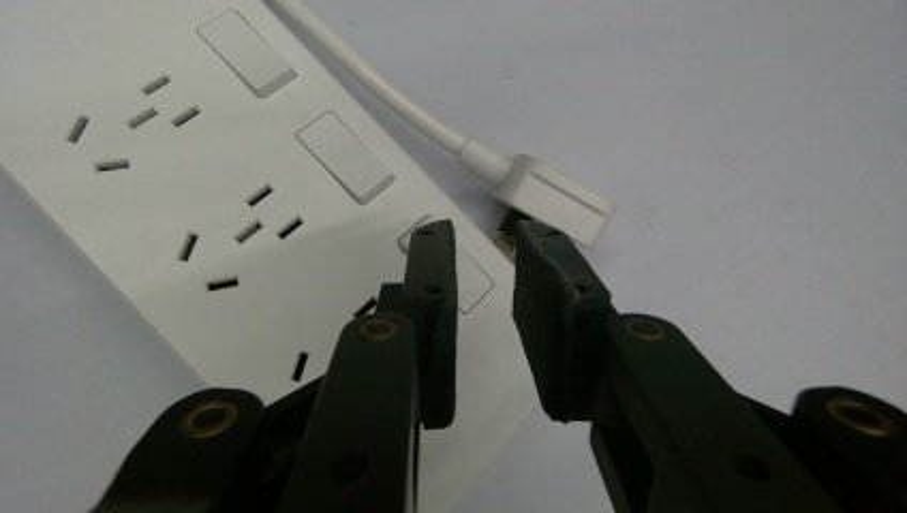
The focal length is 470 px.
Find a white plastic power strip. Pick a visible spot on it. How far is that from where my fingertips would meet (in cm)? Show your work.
Where the fingertips would meet: pixel (493, 287), depth ≈ 11.4 cm
White plastic power strip: pixel (197, 152), depth ≈ 13.2 cm
Forward = object depth - fingertip depth = 13.2 - 11.4 = 1.8 cm
Right of the fingertips ≈ -8.3 cm
Down from the fingertips ≈ -3.7 cm
Straight-line distance = sqrt(forward^2 + right^2 + down^2) = sqrt(1.8^2 + (-8.3)^2 + (-3.7)^2) = 9.3 cm
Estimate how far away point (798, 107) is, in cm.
22.9
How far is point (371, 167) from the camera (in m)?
0.142
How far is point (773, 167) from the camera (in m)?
0.216
